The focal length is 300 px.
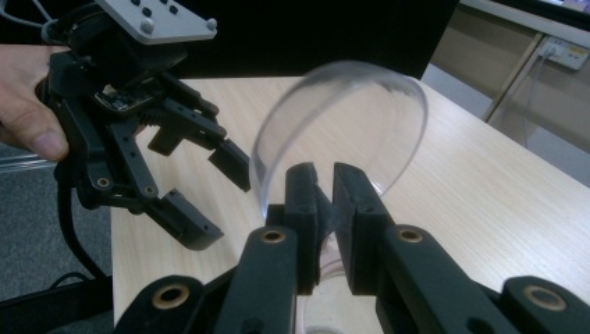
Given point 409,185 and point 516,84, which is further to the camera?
point 516,84

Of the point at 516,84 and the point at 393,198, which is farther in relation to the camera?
the point at 516,84

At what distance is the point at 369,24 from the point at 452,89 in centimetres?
80.6

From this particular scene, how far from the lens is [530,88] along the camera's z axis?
1.271 meters

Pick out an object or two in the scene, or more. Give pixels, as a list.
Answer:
- lid (341, 131)

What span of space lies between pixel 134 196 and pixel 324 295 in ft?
0.507

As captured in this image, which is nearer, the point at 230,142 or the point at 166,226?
the point at 166,226

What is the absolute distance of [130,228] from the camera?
0.818 feet

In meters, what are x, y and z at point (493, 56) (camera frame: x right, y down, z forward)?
(0.905, -0.503, 1.366)

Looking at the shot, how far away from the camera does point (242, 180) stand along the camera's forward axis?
0.241 meters

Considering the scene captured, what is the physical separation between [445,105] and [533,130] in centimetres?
105.5

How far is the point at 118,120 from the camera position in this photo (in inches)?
6.83

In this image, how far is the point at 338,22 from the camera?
3.066 feet

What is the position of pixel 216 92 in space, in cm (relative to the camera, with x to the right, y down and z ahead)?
(-11.7, -11.1, 45.1)

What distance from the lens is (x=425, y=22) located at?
110.0 centimetres

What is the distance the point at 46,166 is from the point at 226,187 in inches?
46.31

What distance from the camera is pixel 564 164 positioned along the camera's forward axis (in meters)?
1.250

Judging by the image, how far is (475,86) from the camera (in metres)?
1.467
